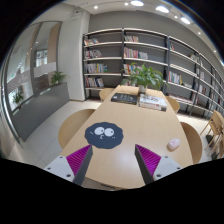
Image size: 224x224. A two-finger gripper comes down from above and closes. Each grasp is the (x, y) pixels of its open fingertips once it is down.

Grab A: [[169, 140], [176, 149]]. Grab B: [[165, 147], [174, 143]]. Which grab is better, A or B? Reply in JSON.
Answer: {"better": "A", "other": "finger_hits_object"}

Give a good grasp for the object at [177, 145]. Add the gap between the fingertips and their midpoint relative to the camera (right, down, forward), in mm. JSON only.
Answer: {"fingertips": [[169, 140], [176, 149]], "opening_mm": 78, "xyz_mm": [341, 185, 373]}

